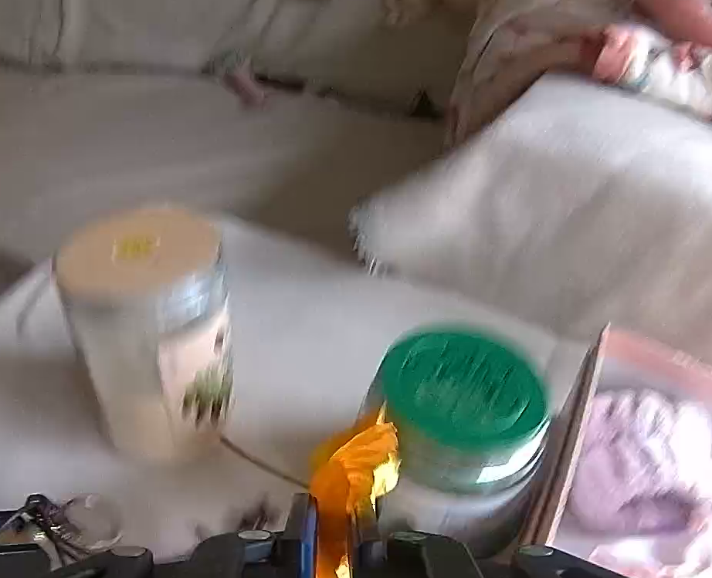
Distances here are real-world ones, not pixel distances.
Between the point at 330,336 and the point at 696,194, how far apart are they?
9.14 inches

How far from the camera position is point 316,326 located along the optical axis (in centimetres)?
35.2

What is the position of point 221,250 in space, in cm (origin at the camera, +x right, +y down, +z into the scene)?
(-5.6, -1.7, 23.6)

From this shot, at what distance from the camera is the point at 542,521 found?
0.189 metres

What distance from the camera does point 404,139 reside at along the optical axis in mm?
803

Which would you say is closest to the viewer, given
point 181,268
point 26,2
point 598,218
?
point 181,268

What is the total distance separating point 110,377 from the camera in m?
0.227

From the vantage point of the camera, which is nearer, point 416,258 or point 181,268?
point 181,268

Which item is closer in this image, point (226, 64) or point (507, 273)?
point (507, 273)

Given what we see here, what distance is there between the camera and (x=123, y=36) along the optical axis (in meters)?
1.093

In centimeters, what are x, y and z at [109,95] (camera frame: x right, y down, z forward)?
(-43.6, -36.5, 93.8)

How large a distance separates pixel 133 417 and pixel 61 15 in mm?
1291

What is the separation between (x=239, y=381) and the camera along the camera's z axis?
0.309m

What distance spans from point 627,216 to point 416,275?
0.143 metres

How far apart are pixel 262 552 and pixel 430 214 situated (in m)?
0.272

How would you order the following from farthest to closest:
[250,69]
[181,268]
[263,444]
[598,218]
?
[250,69] > [598,218] > [263,444] > [181,268]

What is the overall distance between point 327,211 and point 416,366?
0.413 m

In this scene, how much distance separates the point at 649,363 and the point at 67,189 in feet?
2.136

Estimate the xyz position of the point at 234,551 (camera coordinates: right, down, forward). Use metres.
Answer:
(-0.019, 0.041, 0.083)

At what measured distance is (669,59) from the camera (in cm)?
39.3

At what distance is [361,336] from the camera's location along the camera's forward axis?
0.347 meters

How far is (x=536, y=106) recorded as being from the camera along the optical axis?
34.5cm
